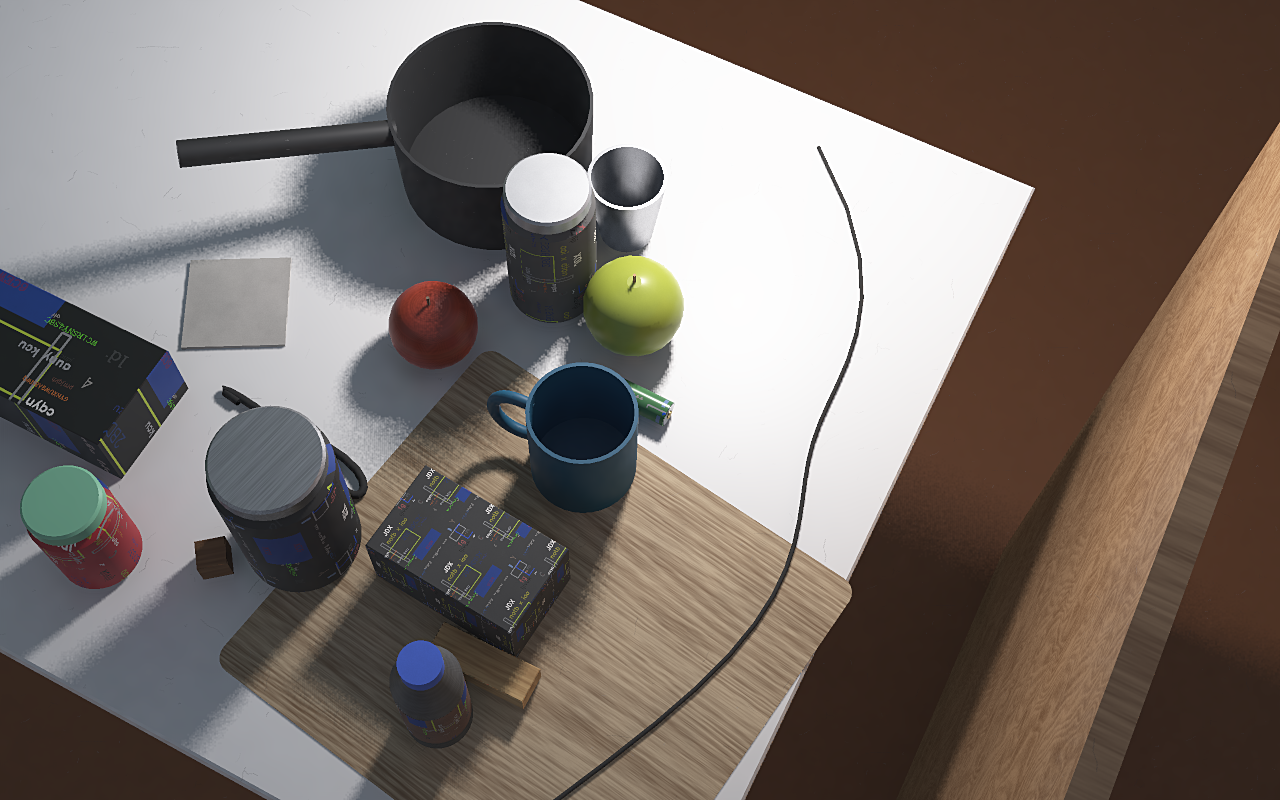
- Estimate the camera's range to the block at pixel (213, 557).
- Around 44.2 inches.
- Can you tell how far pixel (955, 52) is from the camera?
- Around 90.9 inches.
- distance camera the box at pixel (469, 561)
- Around 42.6 inches.
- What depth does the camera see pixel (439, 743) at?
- Around 42.2 inches.
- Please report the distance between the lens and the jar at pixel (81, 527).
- Around 41.3 inches.
